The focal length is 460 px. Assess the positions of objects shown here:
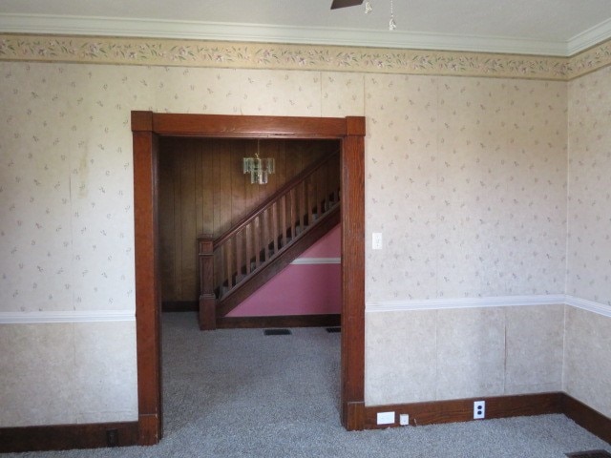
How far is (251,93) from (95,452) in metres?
2.59

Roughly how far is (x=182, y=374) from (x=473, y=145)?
3.29m

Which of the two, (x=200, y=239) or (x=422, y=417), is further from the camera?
(x=200, y=239)

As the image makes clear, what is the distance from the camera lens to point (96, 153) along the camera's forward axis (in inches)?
119

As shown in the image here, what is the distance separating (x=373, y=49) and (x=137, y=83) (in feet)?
5.36

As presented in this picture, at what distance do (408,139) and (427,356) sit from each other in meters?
1.59

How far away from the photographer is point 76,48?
2.99 metres

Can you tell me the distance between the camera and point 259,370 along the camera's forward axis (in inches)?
177

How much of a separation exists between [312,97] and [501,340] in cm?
228

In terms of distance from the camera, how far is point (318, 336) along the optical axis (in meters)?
5.67

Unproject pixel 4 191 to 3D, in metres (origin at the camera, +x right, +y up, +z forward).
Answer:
(-1.94, 0.24, 2.97)

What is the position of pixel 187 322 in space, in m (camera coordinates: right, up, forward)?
(-1.60, -1.27, 6.23)

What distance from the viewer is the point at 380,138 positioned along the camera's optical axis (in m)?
3.27

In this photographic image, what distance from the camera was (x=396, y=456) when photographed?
9.71ft

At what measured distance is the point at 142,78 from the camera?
3051 millimetres

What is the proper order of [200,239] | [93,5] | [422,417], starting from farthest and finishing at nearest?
1. [200,239]
2. [422,417]
3. [93,5]

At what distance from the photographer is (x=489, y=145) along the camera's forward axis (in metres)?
3.40

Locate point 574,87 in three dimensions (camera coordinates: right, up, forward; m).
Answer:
(2.01, 1.06, 3.44)

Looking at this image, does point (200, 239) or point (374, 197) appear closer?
point (374, 197)

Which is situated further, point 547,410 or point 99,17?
point 547,410

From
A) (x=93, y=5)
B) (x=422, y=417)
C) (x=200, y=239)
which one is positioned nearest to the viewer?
(x=93, y=5)

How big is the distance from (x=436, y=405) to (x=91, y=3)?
352 centimetres

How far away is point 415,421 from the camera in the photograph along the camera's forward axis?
3.35 m
